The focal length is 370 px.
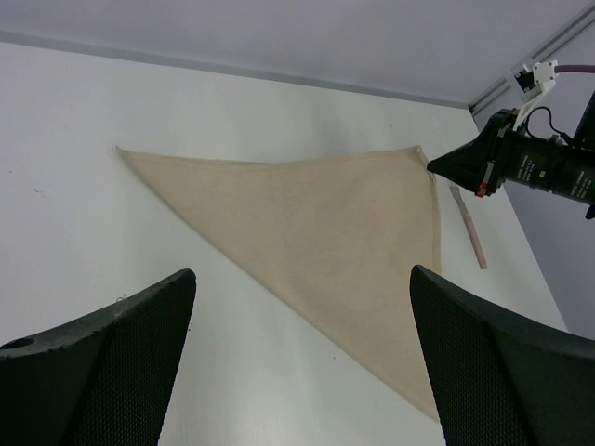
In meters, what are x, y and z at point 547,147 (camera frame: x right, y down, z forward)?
(0.279, -0.089, 0.412)

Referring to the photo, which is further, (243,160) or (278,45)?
(278,45)

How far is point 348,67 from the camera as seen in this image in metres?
0.75

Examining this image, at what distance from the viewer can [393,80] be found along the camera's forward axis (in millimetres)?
818

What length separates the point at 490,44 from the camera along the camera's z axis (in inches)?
30.67

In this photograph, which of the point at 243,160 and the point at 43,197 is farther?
the point at 243,160

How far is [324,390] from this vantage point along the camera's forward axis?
49.2 cm

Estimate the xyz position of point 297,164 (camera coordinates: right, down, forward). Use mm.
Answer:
(-8, -102, 618)

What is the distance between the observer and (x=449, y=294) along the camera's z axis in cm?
11.2

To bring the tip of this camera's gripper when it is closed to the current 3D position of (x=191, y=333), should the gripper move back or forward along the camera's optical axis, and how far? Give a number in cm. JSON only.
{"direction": "forward", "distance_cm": 30.0}

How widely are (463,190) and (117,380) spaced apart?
810mm

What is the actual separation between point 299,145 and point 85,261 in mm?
376

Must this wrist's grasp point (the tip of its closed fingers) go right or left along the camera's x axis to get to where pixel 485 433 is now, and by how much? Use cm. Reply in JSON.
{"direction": "right", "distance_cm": 4.5}

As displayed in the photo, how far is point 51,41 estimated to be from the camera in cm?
54.1

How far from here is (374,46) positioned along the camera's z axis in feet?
2.33

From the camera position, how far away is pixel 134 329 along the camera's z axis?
0.10 metres

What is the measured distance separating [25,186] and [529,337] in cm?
53.3

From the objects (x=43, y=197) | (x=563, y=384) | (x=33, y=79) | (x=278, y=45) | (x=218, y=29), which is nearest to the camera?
(x=563, y=384)

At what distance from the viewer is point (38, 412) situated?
0.205ft

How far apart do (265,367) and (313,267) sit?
161 millimetres

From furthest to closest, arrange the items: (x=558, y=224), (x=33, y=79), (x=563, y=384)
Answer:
(x=558, y=224), (x=33, y=79), (x=563, y=384)

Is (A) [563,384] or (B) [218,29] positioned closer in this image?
(A) [563,384]

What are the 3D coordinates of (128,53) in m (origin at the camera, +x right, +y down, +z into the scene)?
(-0.284, -0.281, 0.589)

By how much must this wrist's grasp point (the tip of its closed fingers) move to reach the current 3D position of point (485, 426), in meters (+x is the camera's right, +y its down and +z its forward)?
(0.045, 0.029, -0.063)

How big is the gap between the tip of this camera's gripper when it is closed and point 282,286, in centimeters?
37.9

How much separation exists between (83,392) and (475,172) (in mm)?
499

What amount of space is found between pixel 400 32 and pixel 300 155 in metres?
0.32
